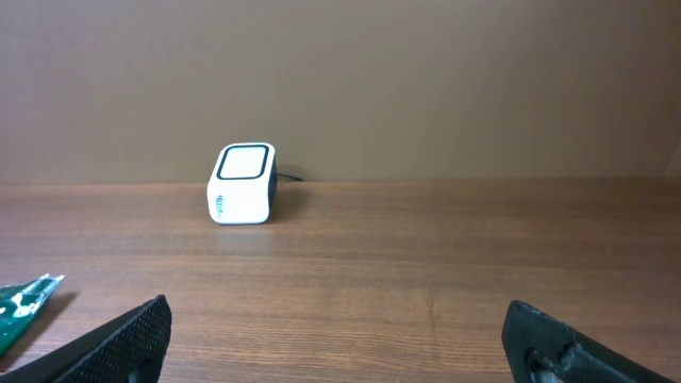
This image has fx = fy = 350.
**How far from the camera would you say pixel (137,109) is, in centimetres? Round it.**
61

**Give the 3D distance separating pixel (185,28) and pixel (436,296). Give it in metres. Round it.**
0.53

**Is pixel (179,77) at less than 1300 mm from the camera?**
Yes.

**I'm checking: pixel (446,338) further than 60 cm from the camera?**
No.

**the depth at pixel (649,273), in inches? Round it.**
15

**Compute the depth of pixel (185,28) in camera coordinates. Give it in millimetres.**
540

